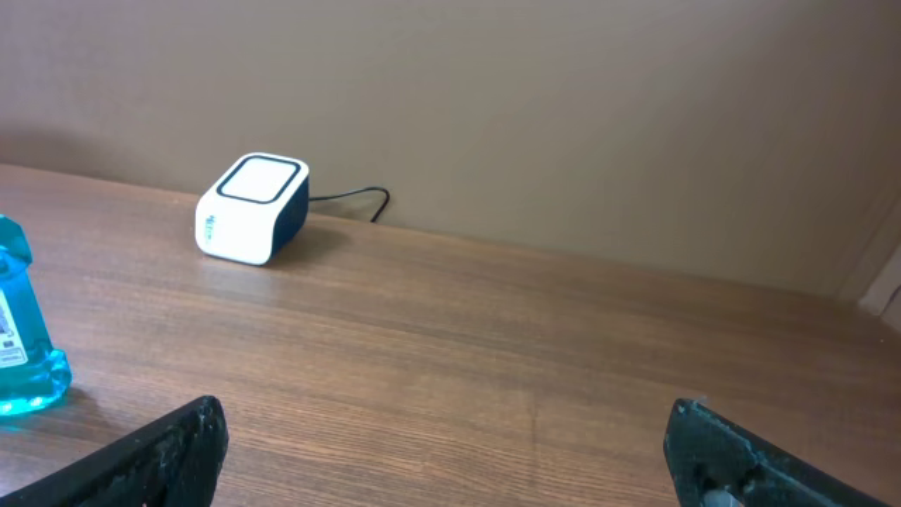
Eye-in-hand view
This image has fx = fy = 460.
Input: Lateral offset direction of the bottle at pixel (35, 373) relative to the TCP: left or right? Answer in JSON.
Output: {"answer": "left"}
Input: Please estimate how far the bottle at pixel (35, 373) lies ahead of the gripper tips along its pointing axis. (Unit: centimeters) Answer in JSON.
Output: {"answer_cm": 15.4}
